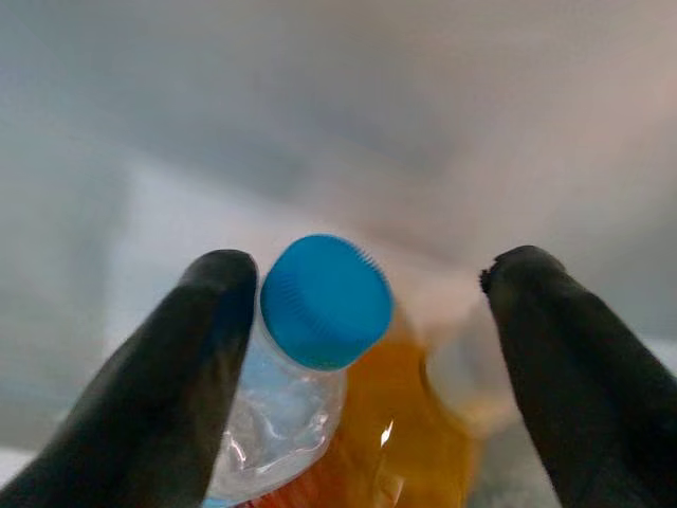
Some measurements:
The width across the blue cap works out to 1.2 inches.
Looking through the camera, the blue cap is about 3.6 inches away.
